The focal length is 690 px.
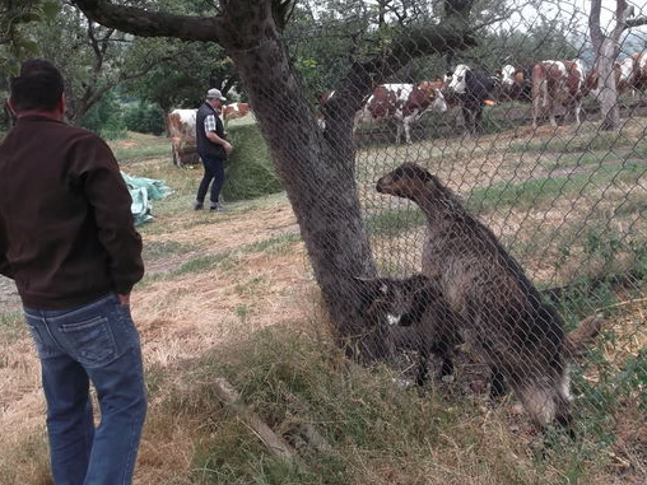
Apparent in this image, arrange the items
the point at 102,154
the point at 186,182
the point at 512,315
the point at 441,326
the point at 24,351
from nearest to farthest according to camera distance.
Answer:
the point at 102,154
the point at 512,315
the point at 441,326
the point at 24,351
the point at 186,182

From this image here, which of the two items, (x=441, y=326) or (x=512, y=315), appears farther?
(x=441, y=326)

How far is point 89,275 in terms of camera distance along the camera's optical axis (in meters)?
2.70

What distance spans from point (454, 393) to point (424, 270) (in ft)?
2.86

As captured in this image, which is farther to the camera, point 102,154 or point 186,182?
point 186,182

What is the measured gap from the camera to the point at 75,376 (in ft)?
9.77

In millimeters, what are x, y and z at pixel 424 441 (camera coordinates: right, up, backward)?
(465, -913, -3122)

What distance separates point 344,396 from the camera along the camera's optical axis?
360 cm

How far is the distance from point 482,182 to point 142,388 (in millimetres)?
2459

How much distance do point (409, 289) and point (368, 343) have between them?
45cm

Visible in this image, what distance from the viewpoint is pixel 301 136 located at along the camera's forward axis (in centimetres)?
430

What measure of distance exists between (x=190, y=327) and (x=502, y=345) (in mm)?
3078

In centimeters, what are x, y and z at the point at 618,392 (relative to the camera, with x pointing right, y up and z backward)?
(134, -68, -308)

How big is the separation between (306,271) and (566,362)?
12.7 feet

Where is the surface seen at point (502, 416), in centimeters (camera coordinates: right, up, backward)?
(89, -87, -337)

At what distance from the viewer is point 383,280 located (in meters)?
4.46

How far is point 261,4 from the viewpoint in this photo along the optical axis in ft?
12.7

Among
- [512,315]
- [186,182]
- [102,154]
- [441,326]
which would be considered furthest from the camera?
[186,182]

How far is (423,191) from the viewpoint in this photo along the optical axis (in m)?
4.37

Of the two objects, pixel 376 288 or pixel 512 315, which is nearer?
pixel 512 315

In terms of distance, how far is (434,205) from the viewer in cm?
437

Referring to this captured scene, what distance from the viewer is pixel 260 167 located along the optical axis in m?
14.0

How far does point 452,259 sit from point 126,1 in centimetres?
1355
